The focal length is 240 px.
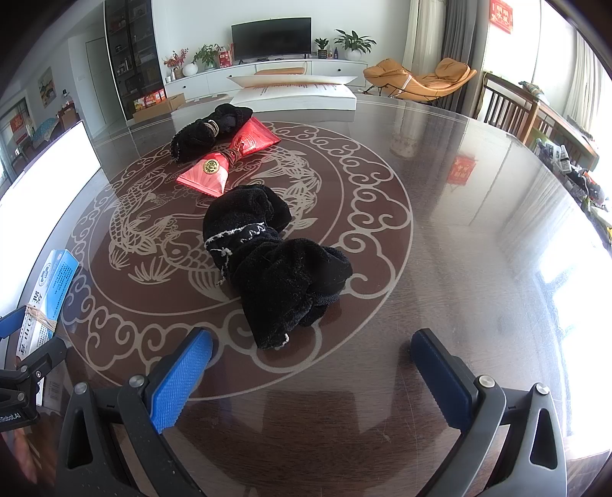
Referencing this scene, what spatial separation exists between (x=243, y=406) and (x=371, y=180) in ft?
0.636

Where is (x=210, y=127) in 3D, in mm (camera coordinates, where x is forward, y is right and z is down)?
(223, -114, -155)

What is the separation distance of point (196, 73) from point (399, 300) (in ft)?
10.335

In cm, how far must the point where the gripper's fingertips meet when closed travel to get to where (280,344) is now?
2.9

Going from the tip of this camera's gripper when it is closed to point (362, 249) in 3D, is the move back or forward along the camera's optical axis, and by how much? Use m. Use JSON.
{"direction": "forward", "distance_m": 0.019}

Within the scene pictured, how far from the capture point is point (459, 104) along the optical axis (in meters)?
1.614

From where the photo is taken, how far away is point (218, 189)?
18.0 centimetres

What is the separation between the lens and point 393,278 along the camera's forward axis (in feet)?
0.446

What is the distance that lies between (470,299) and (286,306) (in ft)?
0.385

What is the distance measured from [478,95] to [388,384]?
8.386 feet

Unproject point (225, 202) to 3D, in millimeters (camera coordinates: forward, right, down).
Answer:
(122, -47, -33)

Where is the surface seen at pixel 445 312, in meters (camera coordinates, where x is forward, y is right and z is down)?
(0.121, 0.080, 0.030)

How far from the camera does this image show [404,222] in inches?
6.47

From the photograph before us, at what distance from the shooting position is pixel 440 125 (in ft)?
1.024

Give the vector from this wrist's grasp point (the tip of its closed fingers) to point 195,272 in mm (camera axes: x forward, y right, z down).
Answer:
(10, -74, -30)

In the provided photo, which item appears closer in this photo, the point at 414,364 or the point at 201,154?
the point at 414,364

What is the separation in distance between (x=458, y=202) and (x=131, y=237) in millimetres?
294

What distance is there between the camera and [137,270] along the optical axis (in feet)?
0.458

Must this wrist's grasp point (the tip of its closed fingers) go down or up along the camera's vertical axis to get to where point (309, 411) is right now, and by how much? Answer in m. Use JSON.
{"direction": "down", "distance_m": 0.032}

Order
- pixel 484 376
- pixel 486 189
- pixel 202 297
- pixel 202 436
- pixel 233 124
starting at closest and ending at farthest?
pixel 484 376 < pixel 202 436 < pixel 202 297 < pixel 486 189 < pixel 233 124

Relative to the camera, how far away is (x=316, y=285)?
9.6cm

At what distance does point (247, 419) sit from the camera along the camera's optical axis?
90 millimetres

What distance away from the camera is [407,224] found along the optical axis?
0.163 m

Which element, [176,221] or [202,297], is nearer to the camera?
[202,297]

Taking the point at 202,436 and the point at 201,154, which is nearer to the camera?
the point at 202,436

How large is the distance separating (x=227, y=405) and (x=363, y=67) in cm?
292.0

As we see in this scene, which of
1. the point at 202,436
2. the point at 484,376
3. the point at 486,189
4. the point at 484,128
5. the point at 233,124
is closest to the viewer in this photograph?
the point at 484,376
